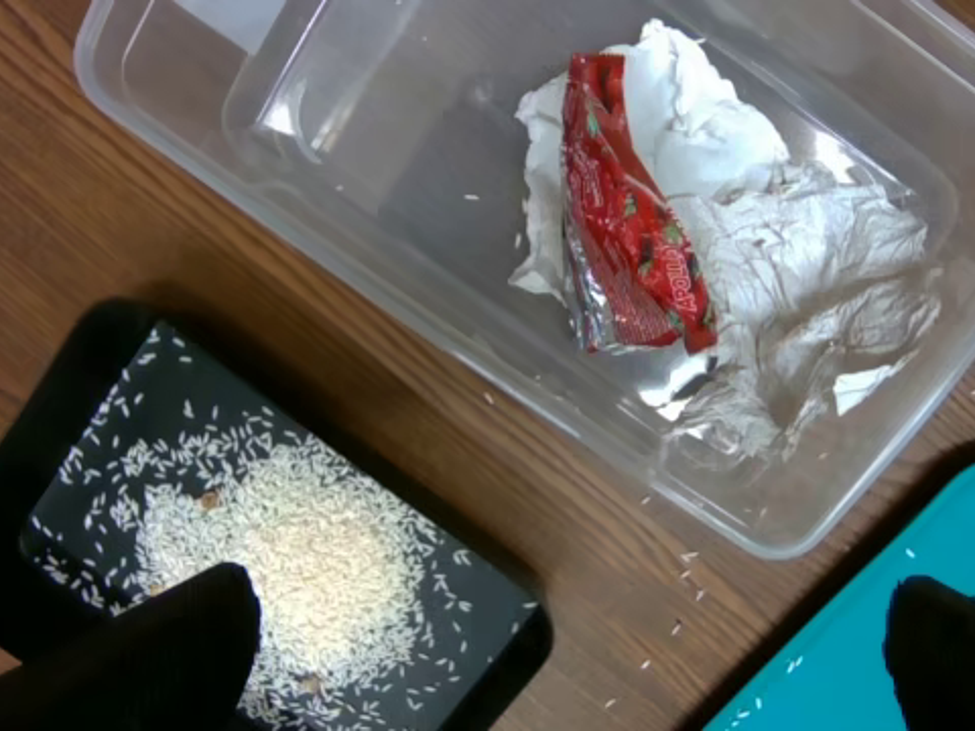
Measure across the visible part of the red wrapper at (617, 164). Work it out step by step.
Real span ≈ 12.1 cm
Endpoints: (600, 56), (648, 346)
Apparent span = √((648 - 600)² + (346 - 56)²) = 294 px
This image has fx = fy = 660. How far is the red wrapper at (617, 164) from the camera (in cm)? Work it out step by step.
Depth = focal length × real span / apparent span = 660 × 12.1 / 294 = 27.2 cm
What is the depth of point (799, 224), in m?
0.300
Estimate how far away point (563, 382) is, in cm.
33.0
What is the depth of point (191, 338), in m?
0.338
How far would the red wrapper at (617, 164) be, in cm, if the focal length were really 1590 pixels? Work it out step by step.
Depth = focal length × real span / apparent span = 1590 × 12.1 / 294 = 65.4 cm
